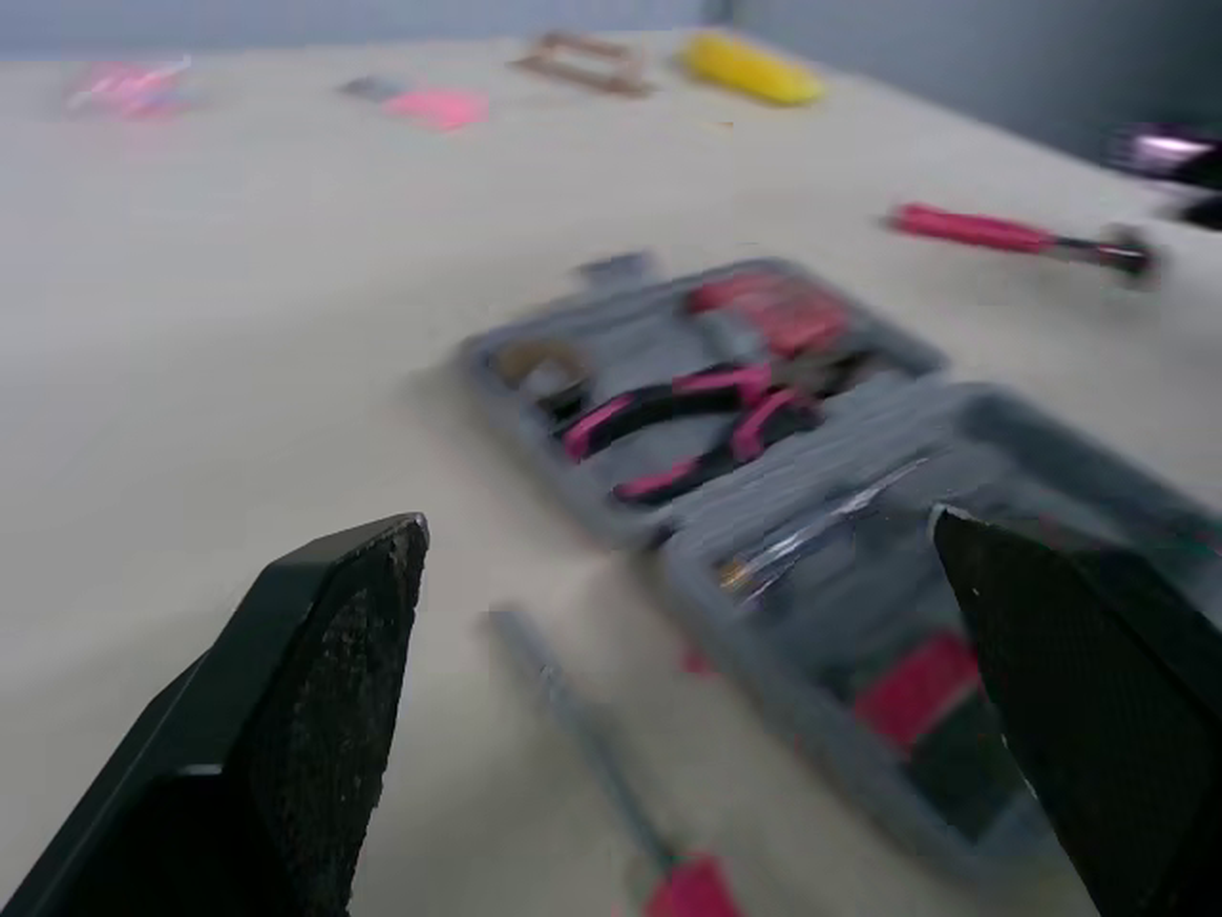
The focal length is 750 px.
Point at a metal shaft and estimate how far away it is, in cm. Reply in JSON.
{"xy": [510, 621], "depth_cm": 21.1}
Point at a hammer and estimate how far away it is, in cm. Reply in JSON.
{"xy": [1121, 249], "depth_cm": 47.4}
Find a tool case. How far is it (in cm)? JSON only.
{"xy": [846, 658], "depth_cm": 20.5}
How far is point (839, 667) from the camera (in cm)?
20.2
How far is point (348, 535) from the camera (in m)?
0.090
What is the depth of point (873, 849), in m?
0.173
